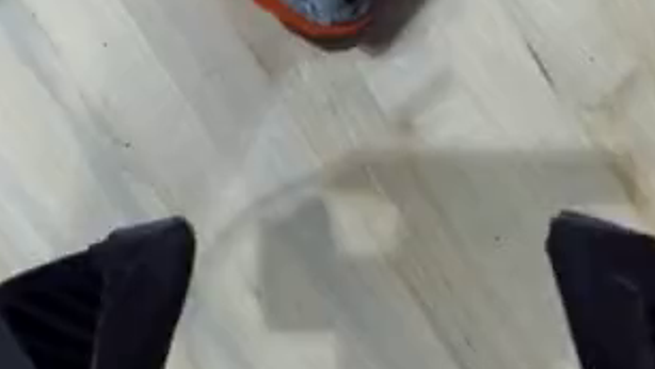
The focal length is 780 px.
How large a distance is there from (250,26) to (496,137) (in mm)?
155

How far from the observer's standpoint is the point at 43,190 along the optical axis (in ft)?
1.521

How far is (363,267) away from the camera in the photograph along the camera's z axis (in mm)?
455

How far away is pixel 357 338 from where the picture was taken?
458 mm

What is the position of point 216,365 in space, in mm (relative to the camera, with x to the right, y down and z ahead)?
(-65, 107, 464)

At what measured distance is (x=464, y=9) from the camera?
443 millimetres

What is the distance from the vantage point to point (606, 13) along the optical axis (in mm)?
438

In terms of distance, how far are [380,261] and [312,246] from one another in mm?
41

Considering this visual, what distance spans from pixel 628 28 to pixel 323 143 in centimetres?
18.7

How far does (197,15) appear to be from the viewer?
1.483 feet

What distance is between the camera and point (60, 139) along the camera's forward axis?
461 mm

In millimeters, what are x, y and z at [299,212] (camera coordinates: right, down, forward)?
(-16, 16, 456)

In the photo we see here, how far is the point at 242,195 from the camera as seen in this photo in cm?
45.7

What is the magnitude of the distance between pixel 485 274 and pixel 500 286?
0.012m

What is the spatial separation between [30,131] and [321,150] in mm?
169

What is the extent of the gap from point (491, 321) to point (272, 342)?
129 mm

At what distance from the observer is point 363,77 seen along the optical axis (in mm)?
449

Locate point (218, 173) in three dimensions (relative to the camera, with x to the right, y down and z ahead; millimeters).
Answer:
(-63, -6, 457)
